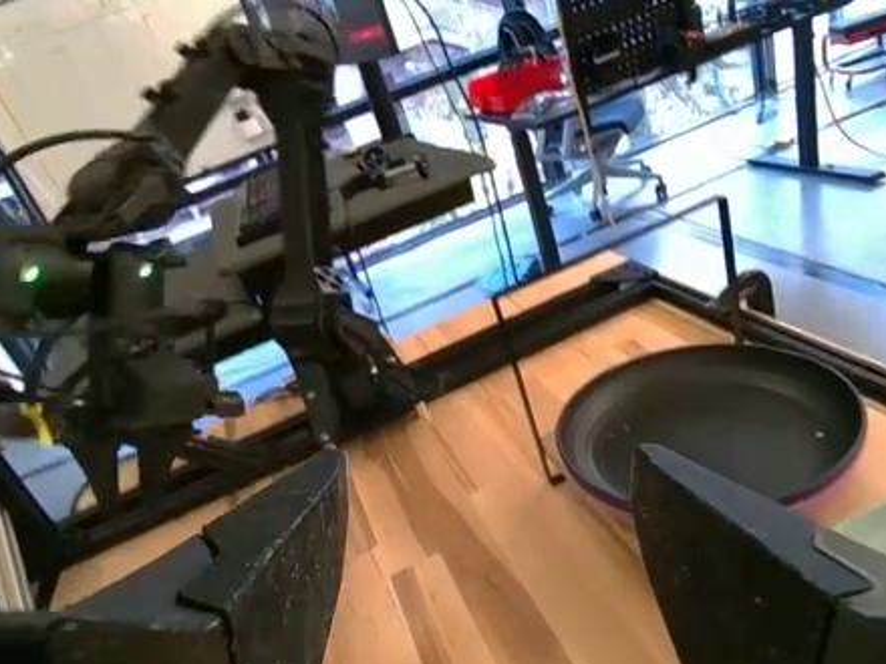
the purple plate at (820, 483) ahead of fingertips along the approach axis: 22.5 cm
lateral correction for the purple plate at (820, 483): right: 20.9 cm
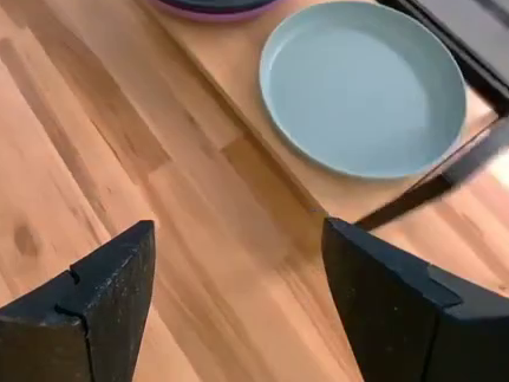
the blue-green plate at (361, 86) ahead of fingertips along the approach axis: 26.8 cm
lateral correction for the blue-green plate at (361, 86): right: 13.6 cm
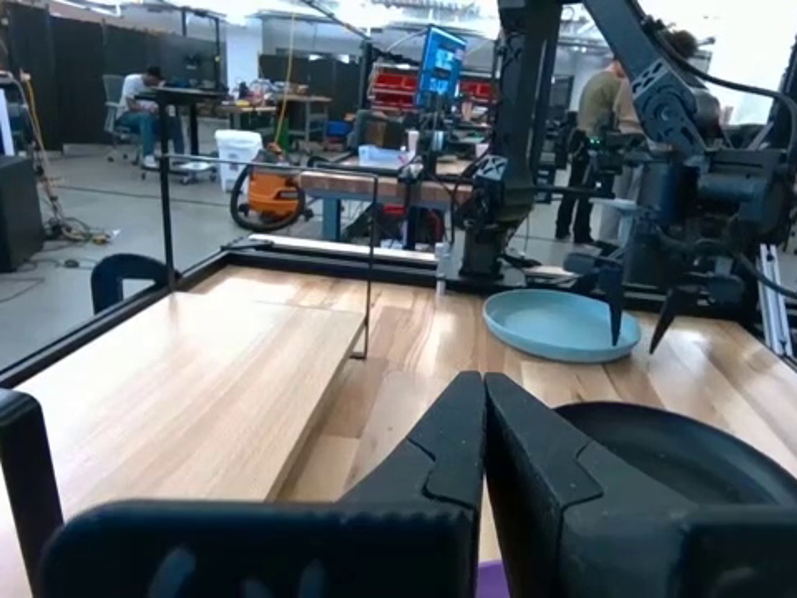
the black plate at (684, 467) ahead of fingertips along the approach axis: 24.4 cm
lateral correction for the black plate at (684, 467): right: 17.6 cm
